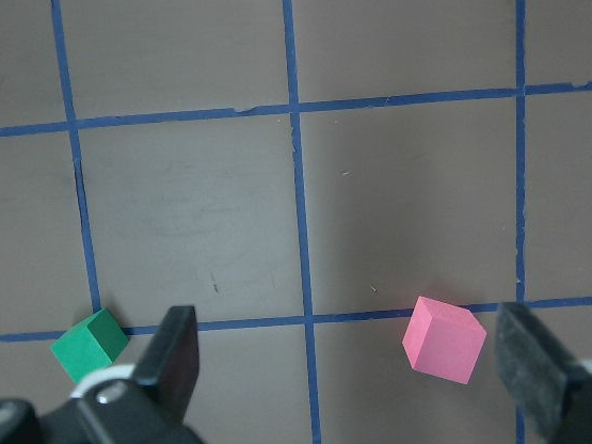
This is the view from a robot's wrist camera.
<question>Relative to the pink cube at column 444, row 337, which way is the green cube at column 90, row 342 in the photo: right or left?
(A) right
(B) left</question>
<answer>B</answer>
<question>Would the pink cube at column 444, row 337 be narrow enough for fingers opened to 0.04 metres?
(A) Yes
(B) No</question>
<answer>B</answer>
